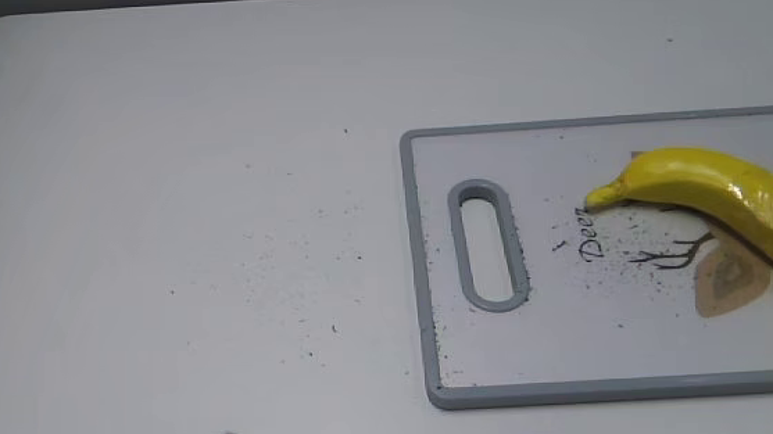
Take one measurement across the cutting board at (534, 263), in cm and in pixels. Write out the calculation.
True span ≈ 20.5 cm
Edges: (414, 271), (751, 250)
Apparent span = sqrt((751 - 414)^2 + (271 - 250)^2) = 338 px
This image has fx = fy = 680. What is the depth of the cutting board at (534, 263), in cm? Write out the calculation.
Depth = focal length * true span / apparent span = 680 * 20.5 / 338 = 41.2 cm
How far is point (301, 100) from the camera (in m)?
0.537
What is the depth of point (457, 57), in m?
0.562
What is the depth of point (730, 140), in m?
0.480
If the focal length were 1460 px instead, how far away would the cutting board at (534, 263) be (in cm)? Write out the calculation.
Depth = focal length * true span / apparent span = 1460 * 20.5 / 338 = 88.6 cm
